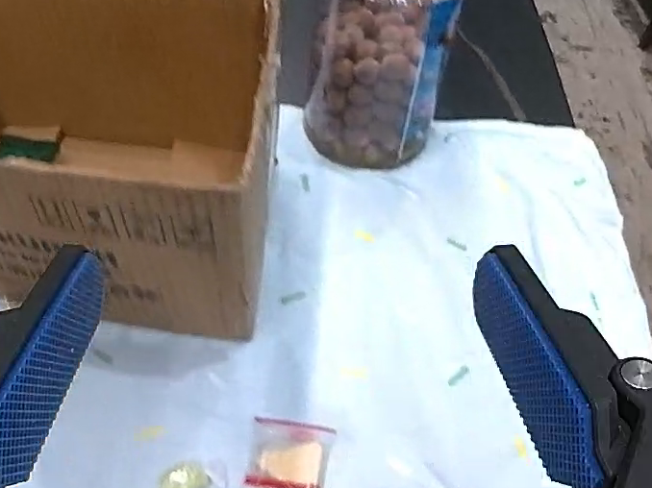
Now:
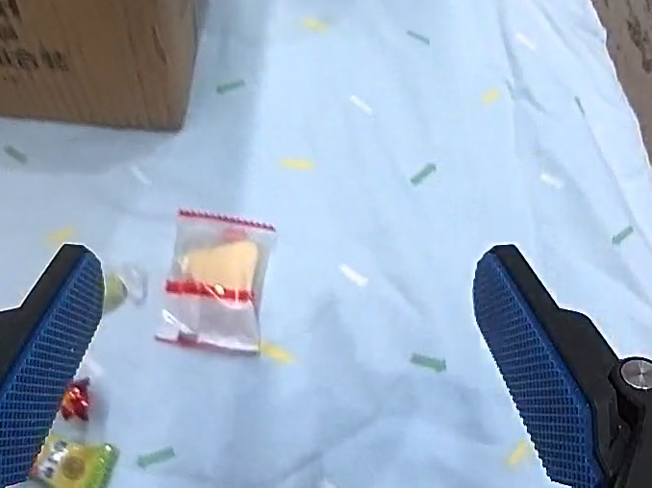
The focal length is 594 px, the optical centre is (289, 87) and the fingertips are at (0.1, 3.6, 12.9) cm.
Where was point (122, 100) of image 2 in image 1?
[203, 324]
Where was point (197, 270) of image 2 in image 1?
[273, 468]
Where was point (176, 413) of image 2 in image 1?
out of view
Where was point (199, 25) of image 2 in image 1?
[263, 240]
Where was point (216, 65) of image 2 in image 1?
[279, 277]
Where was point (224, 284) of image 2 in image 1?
[296, 479]
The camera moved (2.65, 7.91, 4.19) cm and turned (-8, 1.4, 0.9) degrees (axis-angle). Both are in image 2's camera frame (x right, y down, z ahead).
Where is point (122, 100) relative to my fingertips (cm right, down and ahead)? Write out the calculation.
Same point in image 1: (203, 324)
Lens distortion: too large to triangulate
Depth ≈ 27.6 cm
Right of the camera ≈ -8.0 cm
Down from the camera ≈ 0.6 cm
Offset = (right, down, depth) - fingertips = (-8.0, 0.6, 27.6) - (0.1, 3.6, 12.9) = (-8.1, -3.0, 14.7) cm
Would closing now pinch that exact spot? no
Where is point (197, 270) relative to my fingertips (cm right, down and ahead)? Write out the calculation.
Same point in image 1: (273, 468)
Lens distortion: too large to triangulate
Depth ≈ 24.2 cm
Right of the camera ≈ -3.9 cm
Down from the camera ≈ 7.8 cm
Offset = (right, down, depth) - fingertips = (-3.9, 7.8, 24.2) - (0.1, 3.6, 12.9) = (-4.0, 4.2, 11.3) cm
Would closing now pinch that exact spot? no
